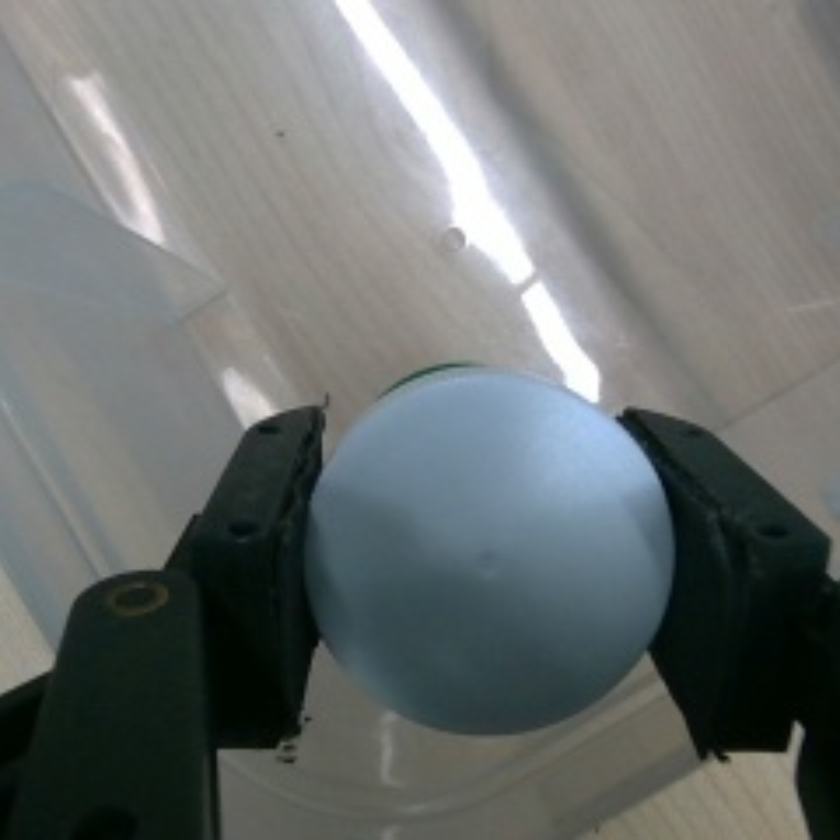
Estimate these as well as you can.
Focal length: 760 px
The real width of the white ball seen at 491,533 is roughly 3.9 centimetres.
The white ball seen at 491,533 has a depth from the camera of 7.9 centimetres.
